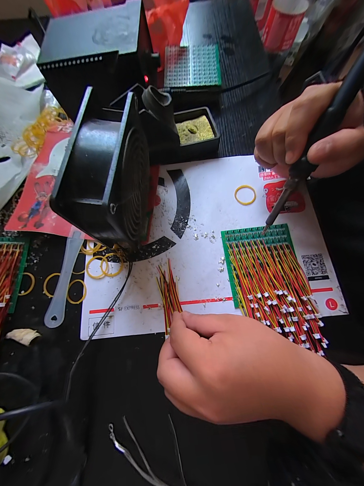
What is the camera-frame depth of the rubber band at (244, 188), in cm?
24.4
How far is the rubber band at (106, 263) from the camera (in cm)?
22.0
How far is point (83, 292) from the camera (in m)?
0.212
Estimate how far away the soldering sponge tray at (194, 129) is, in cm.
26.5
